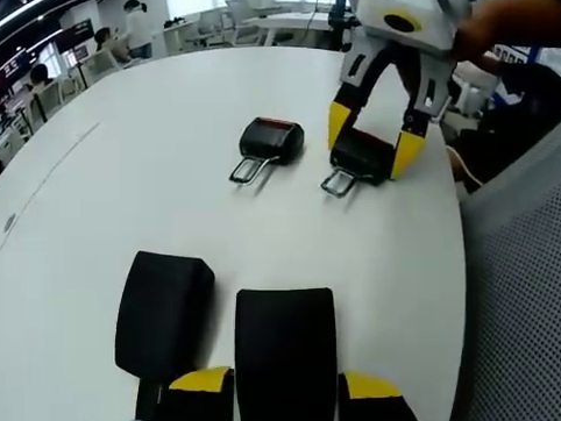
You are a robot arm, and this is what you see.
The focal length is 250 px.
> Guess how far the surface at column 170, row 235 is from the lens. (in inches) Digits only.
7.1
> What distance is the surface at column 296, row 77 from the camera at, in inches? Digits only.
14.9
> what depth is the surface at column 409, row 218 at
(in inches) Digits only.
7.4
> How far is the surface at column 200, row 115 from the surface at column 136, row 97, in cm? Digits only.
22.7
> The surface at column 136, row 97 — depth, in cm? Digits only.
39.2
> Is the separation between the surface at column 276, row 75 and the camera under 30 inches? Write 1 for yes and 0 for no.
1
